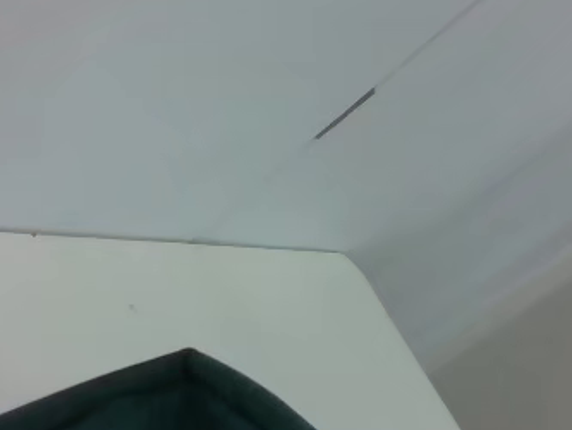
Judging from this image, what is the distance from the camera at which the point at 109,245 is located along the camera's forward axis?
1.857 feet

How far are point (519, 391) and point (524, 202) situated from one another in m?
0.75

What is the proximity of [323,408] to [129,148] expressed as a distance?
0.776 ft

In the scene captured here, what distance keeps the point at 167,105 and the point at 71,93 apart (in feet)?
0.20

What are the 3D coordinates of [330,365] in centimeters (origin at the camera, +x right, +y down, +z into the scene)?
(3.0, 10.0, 69.3)

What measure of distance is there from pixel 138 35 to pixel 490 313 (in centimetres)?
114.2

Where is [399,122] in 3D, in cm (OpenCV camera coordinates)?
(6.9, -5.6, 64.9)

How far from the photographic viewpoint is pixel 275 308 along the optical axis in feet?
2.22

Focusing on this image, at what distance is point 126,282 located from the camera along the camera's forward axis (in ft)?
1.82

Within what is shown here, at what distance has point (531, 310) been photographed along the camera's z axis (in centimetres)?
166.4

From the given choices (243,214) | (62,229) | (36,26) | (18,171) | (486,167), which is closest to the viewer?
(36,26)

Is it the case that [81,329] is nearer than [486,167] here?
Yes

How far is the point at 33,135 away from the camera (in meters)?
0.44

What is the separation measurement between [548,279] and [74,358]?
3.718 feet

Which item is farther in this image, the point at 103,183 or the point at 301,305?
the point at 301,305

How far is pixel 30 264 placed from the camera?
1.640ft

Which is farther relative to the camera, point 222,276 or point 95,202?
point 222,276

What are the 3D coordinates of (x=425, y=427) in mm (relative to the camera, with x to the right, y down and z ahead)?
(101, 154, 751)

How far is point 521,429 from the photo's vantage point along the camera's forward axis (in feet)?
5.47

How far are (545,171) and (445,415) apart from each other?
0.837ft

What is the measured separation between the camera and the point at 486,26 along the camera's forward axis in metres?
0.59

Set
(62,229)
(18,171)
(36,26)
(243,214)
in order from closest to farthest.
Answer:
1. (36,26)
2. (18,171)
3. (62,229)
4. (243,214)

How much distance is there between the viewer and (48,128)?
44.1 cm
